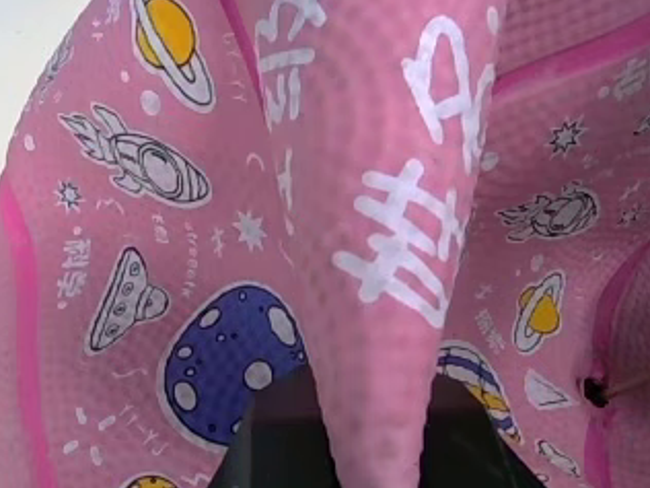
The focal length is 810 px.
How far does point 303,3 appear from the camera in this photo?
7.5cm

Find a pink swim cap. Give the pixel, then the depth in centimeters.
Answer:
[393,435], 6.2 centimeters

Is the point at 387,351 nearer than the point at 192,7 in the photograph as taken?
Yes

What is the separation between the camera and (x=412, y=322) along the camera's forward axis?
2.49 inches

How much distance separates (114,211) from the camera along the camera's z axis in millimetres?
127

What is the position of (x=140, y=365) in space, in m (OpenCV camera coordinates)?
(-0.028, 0.018, 0.119)

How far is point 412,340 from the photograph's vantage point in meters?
0.06

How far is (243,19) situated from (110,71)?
0.04 m

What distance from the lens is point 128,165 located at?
0.413 ft

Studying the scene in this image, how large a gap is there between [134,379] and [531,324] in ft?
0.26

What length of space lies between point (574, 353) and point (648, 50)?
0.198 ft

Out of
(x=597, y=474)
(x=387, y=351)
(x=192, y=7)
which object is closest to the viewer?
(x=387, y=351)

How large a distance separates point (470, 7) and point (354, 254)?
0.03 m

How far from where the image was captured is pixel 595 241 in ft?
0.51

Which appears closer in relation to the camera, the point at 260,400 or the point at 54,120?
the point at 260,400

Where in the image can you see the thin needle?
(644, 379)

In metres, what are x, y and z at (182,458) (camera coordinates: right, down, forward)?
(-0.020, 0.030, 0.112)

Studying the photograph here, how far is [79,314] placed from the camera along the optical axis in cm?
12.3

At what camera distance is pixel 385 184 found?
0.07m
